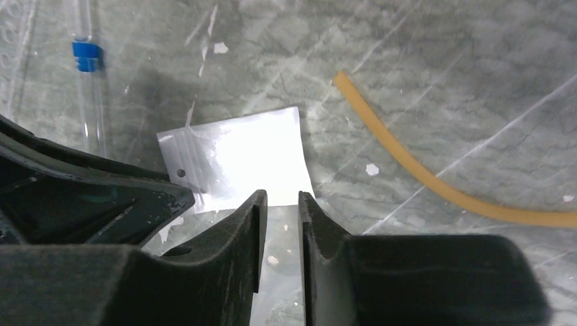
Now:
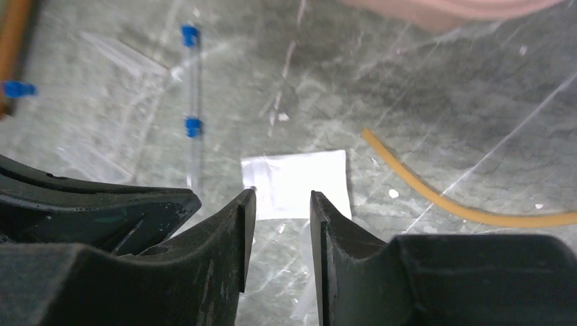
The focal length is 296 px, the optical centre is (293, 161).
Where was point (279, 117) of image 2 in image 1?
[215, 47]
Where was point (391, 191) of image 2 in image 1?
[369, 167]
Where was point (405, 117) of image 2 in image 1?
[401, 58]
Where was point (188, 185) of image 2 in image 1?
[90, 142]
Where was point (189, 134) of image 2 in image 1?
[85, 67]
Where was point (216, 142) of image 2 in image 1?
[124, 81]
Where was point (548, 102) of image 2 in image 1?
out of view
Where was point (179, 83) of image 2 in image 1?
out of view
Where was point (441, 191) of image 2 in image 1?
[439, 171]
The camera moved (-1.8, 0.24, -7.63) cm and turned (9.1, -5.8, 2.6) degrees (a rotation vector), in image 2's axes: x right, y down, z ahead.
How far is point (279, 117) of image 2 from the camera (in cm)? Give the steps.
In image 1: (215, 47)
Lens distortion: small
Without the rotation = (215, 47) rotated by (-9.1, 5.8, -2.6) degrees = (245, 103)
Parallax in x = 245 - 279 = -34 px
Pixels from centre = 245 - 293 = -48 px
Depth = (focal length * move right - pixels from centre * move ahead) / parallax = (296 * (-1.8) - (-48) * (-7.63)) / (-34) = (-532.8 - 366.24) / (-34) = -899.04 / (-34) = 26.4 cm
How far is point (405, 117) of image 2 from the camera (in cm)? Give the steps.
In image 1: (401, 58)
Lens distortion: small
Without the rotation = (401, 58) rotated by (-9.1, 5.8, -2.6) degrees = (427, 100)
Parallax in x = 427 - 405 = 22 px
Pixels from centre = 427 - 293 = 134 px
Depth = (focal length * move right - pixels from centre * move ahead) / parallax = (296 * (-1.8) - 134 * (-7.63)) / 22 = (-532.8 - (-1022.42)) / 22 = 489.62 / 22 = 22.3 cm
